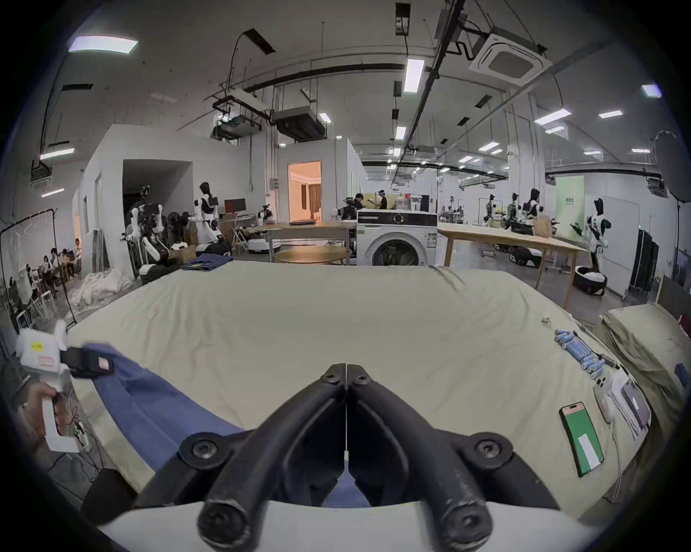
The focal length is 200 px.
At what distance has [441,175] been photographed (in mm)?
7010

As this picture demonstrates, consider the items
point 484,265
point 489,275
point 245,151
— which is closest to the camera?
point 489,275

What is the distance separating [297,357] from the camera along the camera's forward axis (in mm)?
412

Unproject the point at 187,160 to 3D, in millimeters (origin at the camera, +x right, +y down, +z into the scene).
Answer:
(-3750, -2757, 3371)

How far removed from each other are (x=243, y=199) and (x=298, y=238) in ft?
15.731

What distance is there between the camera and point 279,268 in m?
1.039

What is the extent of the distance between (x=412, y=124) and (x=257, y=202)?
5549 mm

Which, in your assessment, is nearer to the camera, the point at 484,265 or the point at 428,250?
the point at 428,250

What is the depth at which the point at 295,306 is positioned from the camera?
638mm

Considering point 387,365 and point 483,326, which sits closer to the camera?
point 387,365

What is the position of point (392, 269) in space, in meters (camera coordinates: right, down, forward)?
(0.233, -0.033, 1.004)

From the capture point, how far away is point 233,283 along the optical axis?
819 mm

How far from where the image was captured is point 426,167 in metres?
7.081

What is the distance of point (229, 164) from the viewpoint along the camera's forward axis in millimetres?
4728

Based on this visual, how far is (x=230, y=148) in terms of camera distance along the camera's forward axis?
464.2cm

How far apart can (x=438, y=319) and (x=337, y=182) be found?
6212 millimetres

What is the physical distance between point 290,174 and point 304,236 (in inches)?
219.65

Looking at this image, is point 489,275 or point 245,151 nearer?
point 489,275

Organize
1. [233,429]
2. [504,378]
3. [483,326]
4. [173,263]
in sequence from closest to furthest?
[233,429] < [504,378] < [483,326] < [173,263]

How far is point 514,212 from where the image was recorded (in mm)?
3781

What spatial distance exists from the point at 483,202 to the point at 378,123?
5610 mm

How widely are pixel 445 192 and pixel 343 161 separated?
14.352 ft

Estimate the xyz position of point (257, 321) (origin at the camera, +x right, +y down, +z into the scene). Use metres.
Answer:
(-0.252, 0.129, 0.545)
